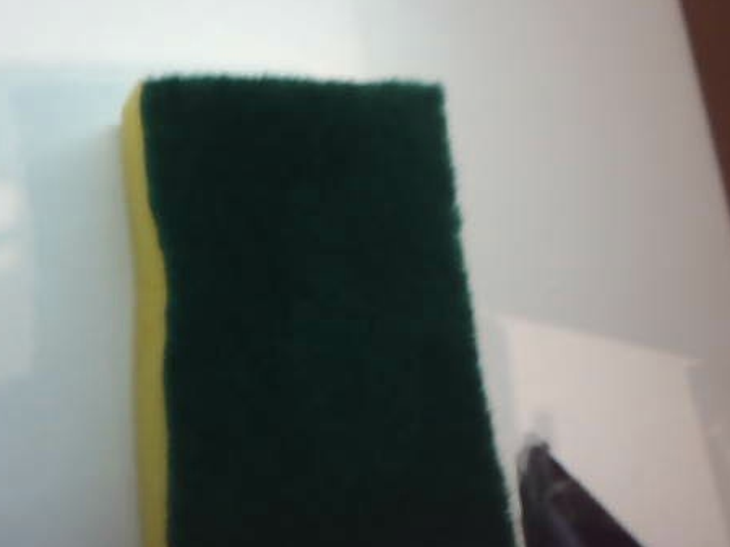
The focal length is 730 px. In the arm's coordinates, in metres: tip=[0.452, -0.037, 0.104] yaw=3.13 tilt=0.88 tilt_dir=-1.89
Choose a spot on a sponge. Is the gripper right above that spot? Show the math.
Sponge: at (313, 427)
Where the gripper would land: (175, 458)
Offset right in the image ≈ 0.027 m
Offset up in the image ≈ 0.006 m
Image right, in the arm's axes = (cos(yaw), sin(yaw)) = (cos(3.13), sin(3.13)) = (-1.000, 0.012)
Image up, in the arm's axes = (-sin(yaw), cos(yaw)) = (-0.012, -1.000)
Move = offset right × image right + offset up × image up = 0.027 × (-1.000, 0.012) + 0.006 × (-0.012, -1.000) = (-0.027, -0.006) m
Goal = tip + move = (0.452, -0.037) + (-0.027, -0.006) = (0.425, -0.043) m
Distance to move = √((-0.027)² + (-0.006)²) = 0.028 m
Lined up (within 0.02 m)? 0.028 ≥ 0.02, so no
